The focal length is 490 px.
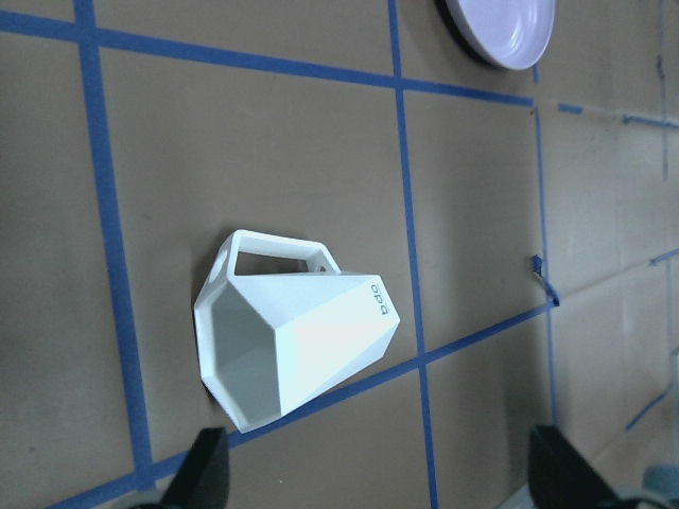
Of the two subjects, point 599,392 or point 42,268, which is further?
point 599,392

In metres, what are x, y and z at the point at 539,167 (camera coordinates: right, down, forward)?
(0.229, -0.102, 0.575)

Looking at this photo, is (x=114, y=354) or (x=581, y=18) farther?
(x=581, y=18)

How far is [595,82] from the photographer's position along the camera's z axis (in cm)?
68.4

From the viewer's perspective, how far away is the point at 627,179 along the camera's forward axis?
77.1 centimetres

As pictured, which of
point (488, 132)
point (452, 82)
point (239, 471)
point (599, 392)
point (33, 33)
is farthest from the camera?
point (599, 392)

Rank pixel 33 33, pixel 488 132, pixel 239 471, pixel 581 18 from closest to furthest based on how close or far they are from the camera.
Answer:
pixel 33 33 < pixel 239 471 < pixel 488 132 < pixel 581 18

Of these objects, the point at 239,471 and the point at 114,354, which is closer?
the point at 114,354

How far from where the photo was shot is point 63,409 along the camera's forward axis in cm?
24.2

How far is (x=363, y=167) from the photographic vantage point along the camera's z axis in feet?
1.25

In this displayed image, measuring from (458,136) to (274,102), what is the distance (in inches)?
8.28

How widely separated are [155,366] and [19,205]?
0.351 ft

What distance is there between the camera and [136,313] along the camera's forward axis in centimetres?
26.6

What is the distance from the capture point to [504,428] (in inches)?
20.68

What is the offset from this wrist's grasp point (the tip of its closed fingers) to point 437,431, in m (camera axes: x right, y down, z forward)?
(0.073, 0.103, 0.285)

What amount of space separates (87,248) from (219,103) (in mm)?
116

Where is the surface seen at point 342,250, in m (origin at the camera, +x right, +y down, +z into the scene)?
(-0.001, -0.002, 0.367)

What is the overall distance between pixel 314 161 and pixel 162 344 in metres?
0.16

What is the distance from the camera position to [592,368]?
2.236ft

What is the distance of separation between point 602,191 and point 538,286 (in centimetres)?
23.0

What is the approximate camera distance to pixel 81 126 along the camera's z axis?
9.75 inches

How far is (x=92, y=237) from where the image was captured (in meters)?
0.25

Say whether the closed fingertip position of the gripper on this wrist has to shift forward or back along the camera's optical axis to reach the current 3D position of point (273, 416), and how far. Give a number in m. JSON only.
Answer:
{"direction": "forward", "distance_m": 0.085}

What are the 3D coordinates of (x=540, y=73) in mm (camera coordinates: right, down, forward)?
(231, -212, 575)

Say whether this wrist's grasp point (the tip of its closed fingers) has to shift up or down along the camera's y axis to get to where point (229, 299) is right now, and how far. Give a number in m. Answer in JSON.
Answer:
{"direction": "up", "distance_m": 0.034}

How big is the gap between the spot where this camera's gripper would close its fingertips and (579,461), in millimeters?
61

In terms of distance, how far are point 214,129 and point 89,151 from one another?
0.07 metres
